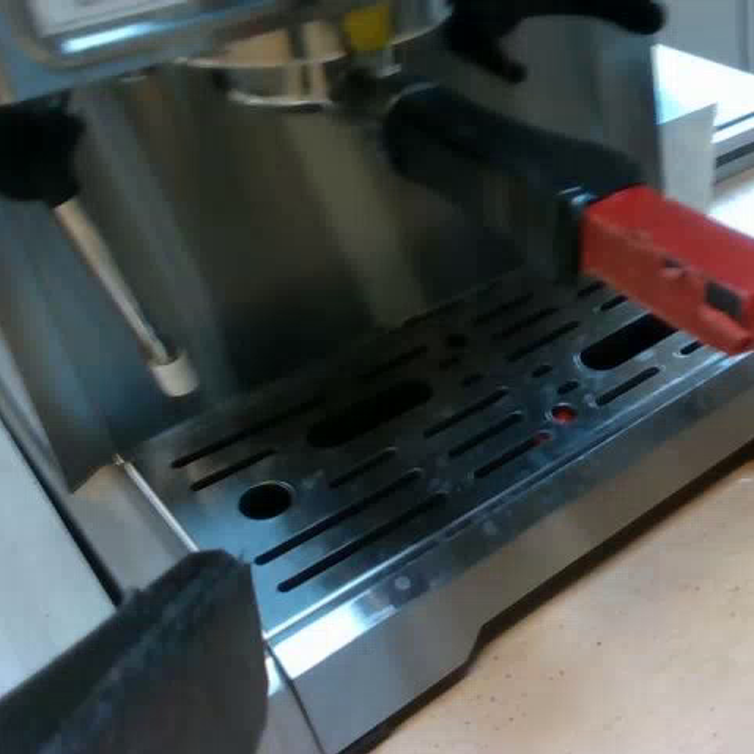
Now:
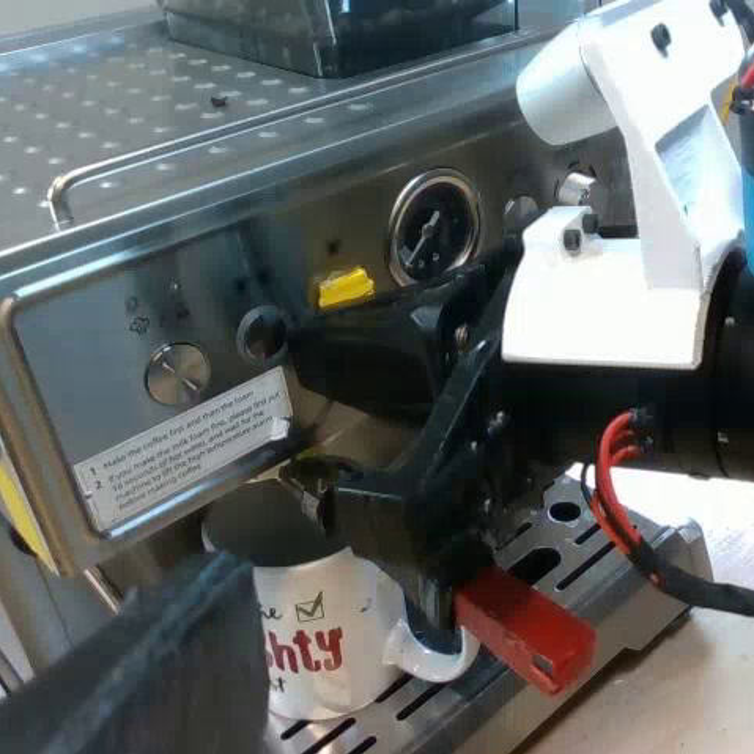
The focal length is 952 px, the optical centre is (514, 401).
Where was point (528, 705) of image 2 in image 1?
[638, 483]
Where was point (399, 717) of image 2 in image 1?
[476, 476]
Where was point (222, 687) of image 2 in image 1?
on the gripper
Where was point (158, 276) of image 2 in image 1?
out of view
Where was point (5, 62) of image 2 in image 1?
out of view
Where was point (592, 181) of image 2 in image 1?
out of view
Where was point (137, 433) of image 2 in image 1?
out of view
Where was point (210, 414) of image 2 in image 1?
out of view
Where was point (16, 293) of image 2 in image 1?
out of view
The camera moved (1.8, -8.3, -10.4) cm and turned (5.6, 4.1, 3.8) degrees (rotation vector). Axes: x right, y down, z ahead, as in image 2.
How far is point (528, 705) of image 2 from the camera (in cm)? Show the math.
Same point in image 1: (638, 483)
Lens distortion: small
With the camera's turn undone = (638, 483) rotated by (-5.6, -4.1, -3.8) degrees = (579, 571)
Parallax in y = 571 - 705 = -134 px
Pixels from centre = 571 - 401 = 170 px
Depth = (focal length · move down - pixels from centre · move ahead) / parallax = (952 · (-8.3) - 170 · (-10.4)) / (-134) = (-7901.6 - (-1768)) / (-134) = -6133.6 / (-134) = 45.8 cm
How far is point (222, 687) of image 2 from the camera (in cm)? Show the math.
Same point in image 1: it moves with the camera, so can't triangulate
Estimated depth ≈ 10.7 cm
